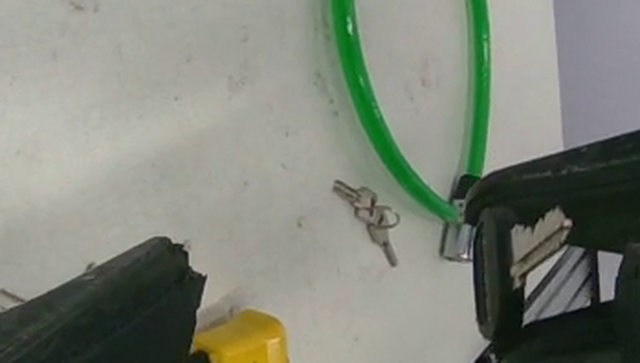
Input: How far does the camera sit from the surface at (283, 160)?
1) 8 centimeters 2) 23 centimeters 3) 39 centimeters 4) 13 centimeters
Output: 3
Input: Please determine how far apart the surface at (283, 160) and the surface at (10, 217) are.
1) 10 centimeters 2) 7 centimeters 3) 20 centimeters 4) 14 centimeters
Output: 4
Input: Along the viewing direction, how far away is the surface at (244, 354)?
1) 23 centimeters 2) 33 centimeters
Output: 2
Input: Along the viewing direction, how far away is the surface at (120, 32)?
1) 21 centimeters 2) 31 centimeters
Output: 2
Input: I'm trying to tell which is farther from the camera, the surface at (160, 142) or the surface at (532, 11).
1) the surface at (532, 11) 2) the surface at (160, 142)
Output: 1
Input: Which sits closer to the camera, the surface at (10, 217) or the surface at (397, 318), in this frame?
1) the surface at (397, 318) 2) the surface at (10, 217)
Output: 2
